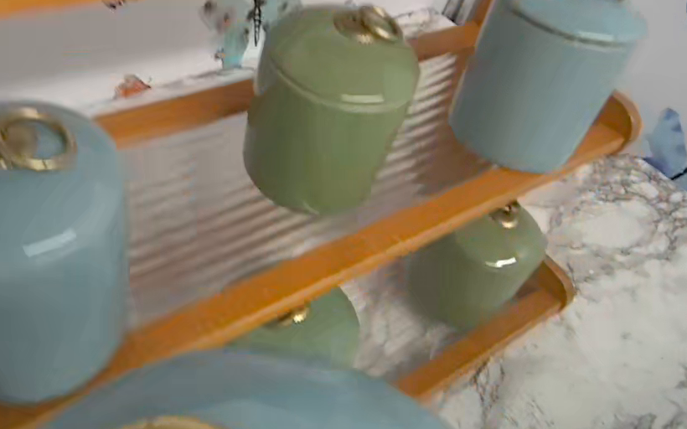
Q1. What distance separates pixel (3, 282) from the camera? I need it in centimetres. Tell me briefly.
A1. Depth: 14.3 centimetres.

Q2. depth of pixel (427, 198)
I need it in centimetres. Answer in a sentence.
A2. It's 33.6 centimetres away.

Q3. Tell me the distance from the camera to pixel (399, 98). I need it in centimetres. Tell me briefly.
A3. 26.2 centimetres, roughly.

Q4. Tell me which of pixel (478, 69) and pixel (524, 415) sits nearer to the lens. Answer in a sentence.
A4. That would be pixel (478, 69).

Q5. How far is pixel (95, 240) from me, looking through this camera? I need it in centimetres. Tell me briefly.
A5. About 16.0 centimetres.

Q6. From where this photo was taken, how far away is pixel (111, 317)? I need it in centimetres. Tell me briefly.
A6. 18.8 centimetres.

